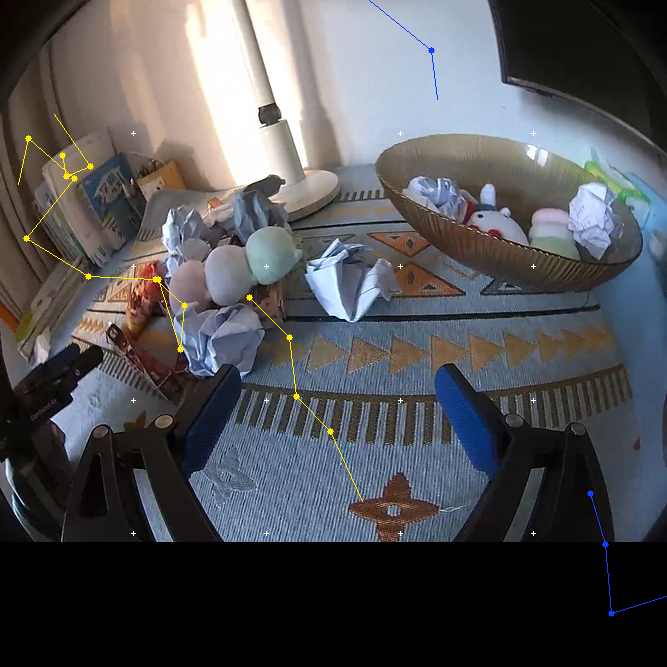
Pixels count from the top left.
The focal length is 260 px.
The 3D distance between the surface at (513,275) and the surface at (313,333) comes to 0.142 m.
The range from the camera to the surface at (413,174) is 0.245 m.
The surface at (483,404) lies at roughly 0.074 m from the camera.
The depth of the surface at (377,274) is 0.159 m.
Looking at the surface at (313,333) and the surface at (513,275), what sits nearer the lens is the surface at (513,275).
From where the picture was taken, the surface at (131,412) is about 0.155 m away.
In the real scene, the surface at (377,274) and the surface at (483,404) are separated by 0.103 m, point to point.
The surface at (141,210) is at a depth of 0.452 m.
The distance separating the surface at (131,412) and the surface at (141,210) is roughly 0.507 m.
